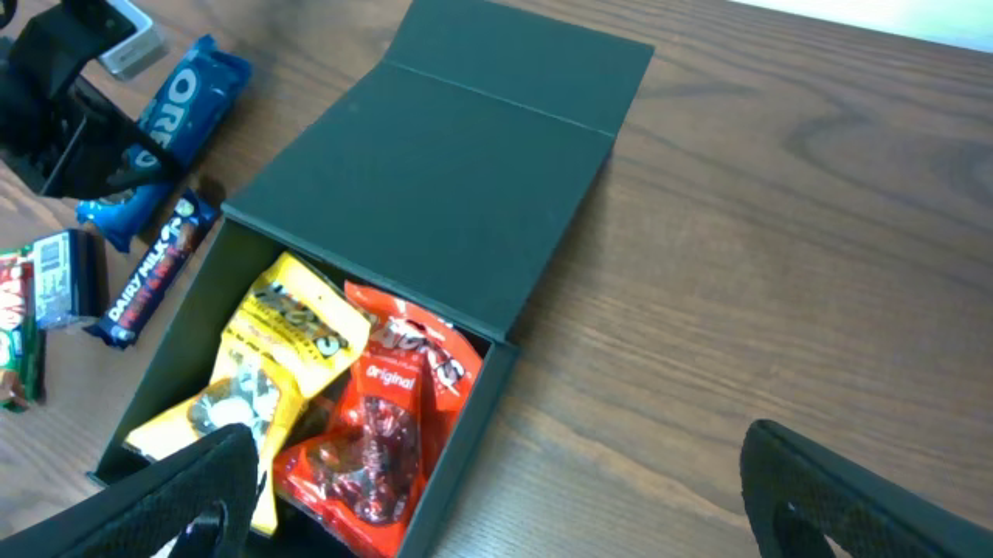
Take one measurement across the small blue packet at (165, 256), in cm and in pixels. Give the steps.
Physical size ≈ 13.4 cm
Endpoints: (106, 341), (205, 202)
Size in the image = √((205 − 106)² + (341 − 202)²) = 171 px
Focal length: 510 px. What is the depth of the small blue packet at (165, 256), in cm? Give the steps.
Distance from the camera = focal length × physical size ÷ size in the image = 510 × 13.4 ÷ 171 = 40.0 cm
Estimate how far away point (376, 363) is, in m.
0.31
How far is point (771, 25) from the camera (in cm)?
35.8
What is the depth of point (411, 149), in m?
0.34
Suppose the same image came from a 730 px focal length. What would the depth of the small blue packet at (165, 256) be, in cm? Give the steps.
Distance from the camera = focal length × physical size ÷ size in the image = 730 × 13.4 ÷ 171 = 57.2 cm
